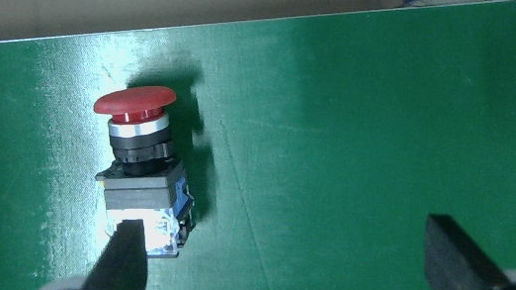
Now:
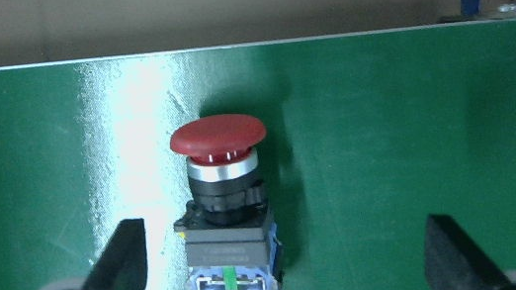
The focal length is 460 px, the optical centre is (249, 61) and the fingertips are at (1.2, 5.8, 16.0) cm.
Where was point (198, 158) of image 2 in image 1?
[116, 118]
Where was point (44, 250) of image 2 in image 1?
out of view
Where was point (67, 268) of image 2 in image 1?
[11, 220]
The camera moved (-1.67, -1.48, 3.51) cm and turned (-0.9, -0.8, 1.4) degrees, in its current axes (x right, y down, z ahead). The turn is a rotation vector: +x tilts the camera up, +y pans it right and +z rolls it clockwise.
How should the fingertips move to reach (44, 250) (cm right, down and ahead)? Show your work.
Match in image 1: out of view, so can't triangulate
Depth ≈ 22.7 cm
Right of the camera = (x - centre x) · depth / focal length = (44 - 249) · 22.7 / 460 = -10.1 cm
Down from the camera = (y - centre y) · depth / focal length = (250 - 61) · 22.7 / 460 = 9.3 cm
Offset = (right, down, depth) - fingertips = (-10.1, 9.3, 22.7) - (1.2, 5.8, 16.0) = (-11.3, 3.5, 6.7) cm
Between the fingers? no
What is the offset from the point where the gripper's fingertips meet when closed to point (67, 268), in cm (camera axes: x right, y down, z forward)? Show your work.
Match in image 1: (11, 220)
Lens distortion: small
Corrected for the turn = (11, 220) rotated by (0.9, 0.8, -1.4) degrees = (24, 216)
Parallax in y = 216 - 268 = -52 px
Pixels from centre = 216 - 61 = 155 px
Depth = (focal length · move down - pixels from centre · move ahead) / parallax = (460 · (-1.48) - 155 · 3.51) / (-52) = (-680.8 - 544.05) / (-52) = -1224.85 / (-52) = 23.6 cm
Right of the camera = (x - centre x) · depth / focal length = (67 - 249) · 23.6 / 460 = -9.3 cm
Down from the camera = (y - centre y) · depth / focal length = (268 - 61) · 23.6 / 460 = 10.6 cm
Offset = (right, down, depth) - fingertips = (-9.3, 10.6, 23.6) - (1.2, 5.8, 16.0) = (-10.5, 4.8, 7.6) cm
Between the fingers? no
